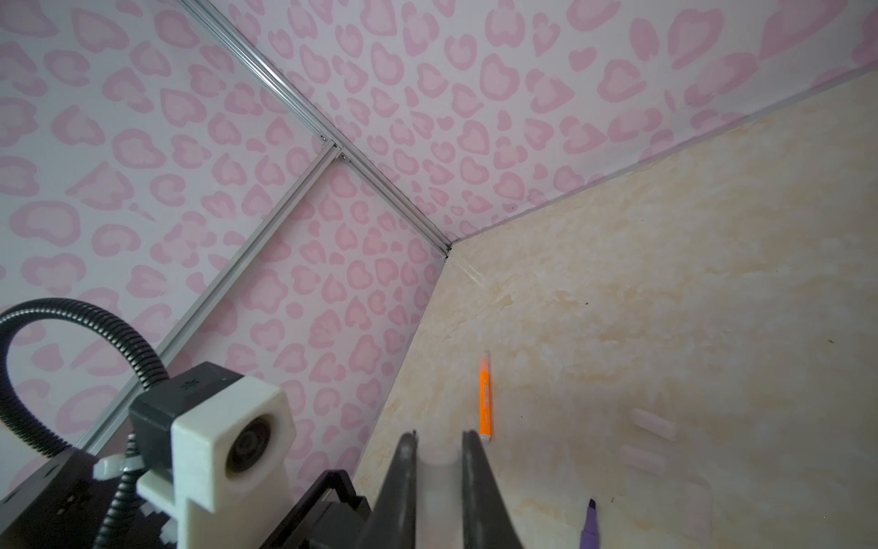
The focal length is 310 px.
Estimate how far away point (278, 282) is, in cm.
66.3
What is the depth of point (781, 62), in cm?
38.7
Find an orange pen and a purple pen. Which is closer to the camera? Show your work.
Orange pen: pixel (486, 357), depth ≈ 52.2 cm
Purple pen: pixel (590, 530), depth ≈ 28.3 cm
Compare the depths: 28.3 < 52.2
Answer: purple pen
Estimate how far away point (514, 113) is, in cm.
56.9
